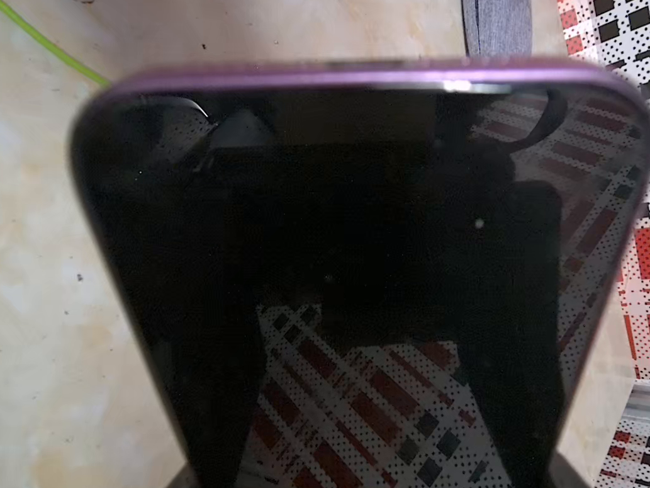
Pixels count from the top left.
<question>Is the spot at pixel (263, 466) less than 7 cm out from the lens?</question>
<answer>No.</answer>
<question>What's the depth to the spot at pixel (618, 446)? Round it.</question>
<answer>Around 54 cm.</answer>
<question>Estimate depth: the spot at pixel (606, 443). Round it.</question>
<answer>Around 47 cm.</answer>
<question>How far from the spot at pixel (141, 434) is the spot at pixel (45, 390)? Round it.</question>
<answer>Around 4 cm.</answer>
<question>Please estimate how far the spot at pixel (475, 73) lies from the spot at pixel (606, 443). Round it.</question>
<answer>Around 58 cm.</answer>
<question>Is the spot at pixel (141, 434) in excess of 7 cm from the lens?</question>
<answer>Yes.</answer>
